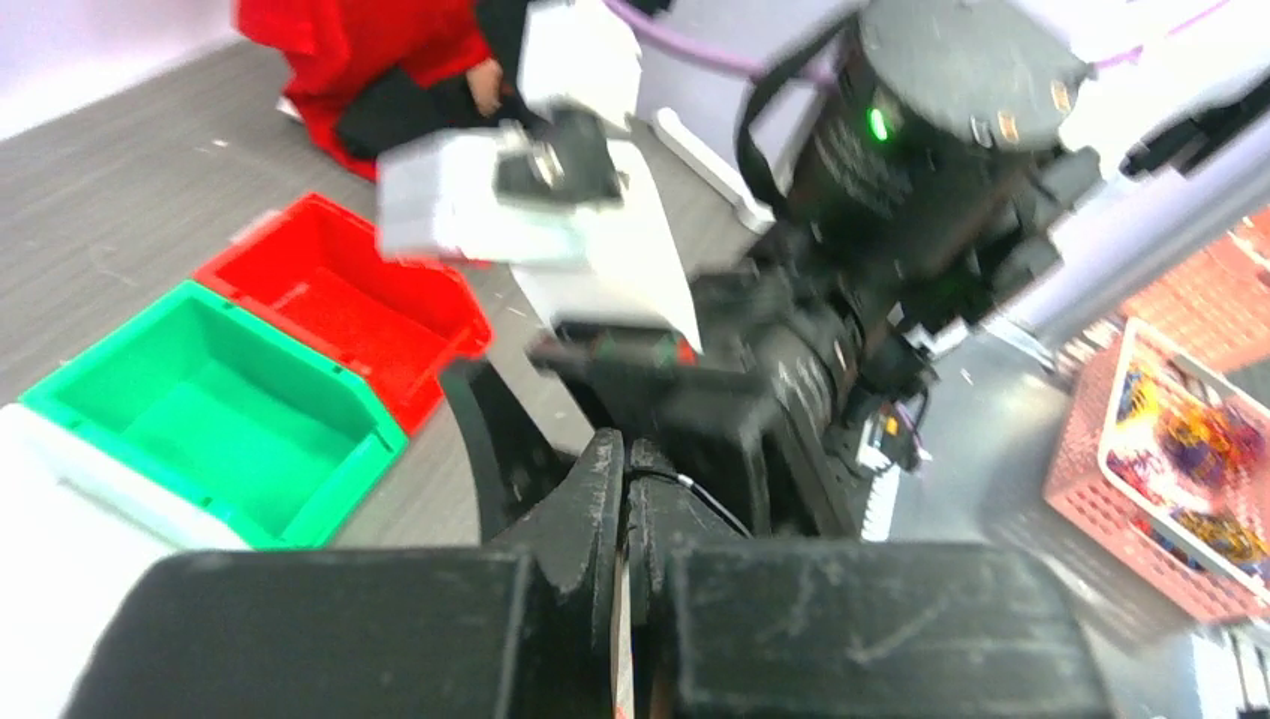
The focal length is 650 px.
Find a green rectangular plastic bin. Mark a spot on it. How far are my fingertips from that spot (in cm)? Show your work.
Where the fingertips would meet: at (623, 441), depth: about 14.9 cm
Green rectangular plastic bin: at (226, 412), depth: about 47.6 cm
Forward = object depth - fingertip depth = 47.6 - 14.9 = 32.7 cm
Right of the fingertips: about -30.0 cm
Down from the fingertips: about 1.9 cm
Straight-line distance = sqrt(forward^2 + right^2 + down^2) = sqrt(32.7^2 + (-30.0)^2 + 1.9^2) = 44.4 cm
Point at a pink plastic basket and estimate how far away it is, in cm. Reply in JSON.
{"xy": [1219, 595], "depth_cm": 62.0}
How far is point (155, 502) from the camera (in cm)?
36.5
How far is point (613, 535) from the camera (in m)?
0.09
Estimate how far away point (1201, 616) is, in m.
0.65
